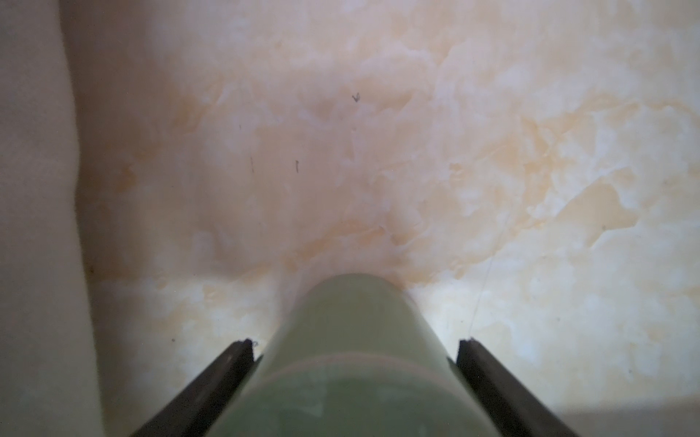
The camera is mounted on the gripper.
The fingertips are 43 millimetres off the floor.
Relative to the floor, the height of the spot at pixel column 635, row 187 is 0 millimetres.
